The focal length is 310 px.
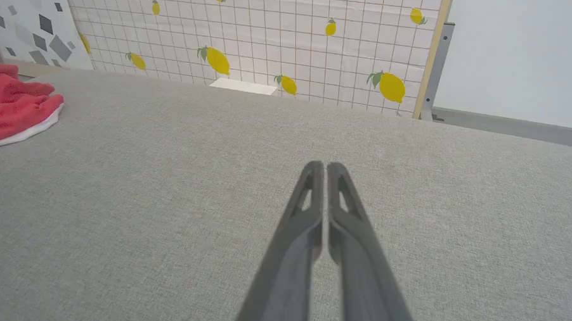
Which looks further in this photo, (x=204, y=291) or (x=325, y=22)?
(x=325, y=22)

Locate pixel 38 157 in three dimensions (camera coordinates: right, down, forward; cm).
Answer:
(-28.1, -0.3, 37.6)

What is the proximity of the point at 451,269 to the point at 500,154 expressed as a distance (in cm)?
21.5

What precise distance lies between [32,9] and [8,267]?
4.532 ft

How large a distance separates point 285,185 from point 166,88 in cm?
32.6

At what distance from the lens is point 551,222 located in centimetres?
28.5

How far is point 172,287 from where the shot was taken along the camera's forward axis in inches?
9.89

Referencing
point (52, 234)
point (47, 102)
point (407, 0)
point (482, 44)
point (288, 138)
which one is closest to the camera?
point (52, 234)

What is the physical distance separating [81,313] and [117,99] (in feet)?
1.129

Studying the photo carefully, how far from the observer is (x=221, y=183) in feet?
1.089

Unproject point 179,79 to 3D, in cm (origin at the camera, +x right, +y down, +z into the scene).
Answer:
(-39.4, -30.4, 119.1)

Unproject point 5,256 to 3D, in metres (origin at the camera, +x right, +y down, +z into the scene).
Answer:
(-0.234, 0.080, 0.279)

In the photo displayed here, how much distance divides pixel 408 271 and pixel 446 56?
0.869m

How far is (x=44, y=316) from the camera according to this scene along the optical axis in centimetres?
24.2

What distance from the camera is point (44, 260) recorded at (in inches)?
10.78

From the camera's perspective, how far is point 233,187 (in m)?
0.327

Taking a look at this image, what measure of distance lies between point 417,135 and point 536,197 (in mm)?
152

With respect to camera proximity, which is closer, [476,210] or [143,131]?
[476,210]

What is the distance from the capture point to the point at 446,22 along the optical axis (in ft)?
2.783

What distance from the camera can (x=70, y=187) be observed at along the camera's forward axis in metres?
0.334

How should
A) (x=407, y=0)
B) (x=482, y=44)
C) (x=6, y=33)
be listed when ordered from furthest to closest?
1. (x=6, y=33)
2. (x=482, y=44)
3. (x=407, y=0)

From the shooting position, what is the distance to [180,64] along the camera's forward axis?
114.2 centimetres

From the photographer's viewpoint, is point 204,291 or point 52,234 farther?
point 52,234
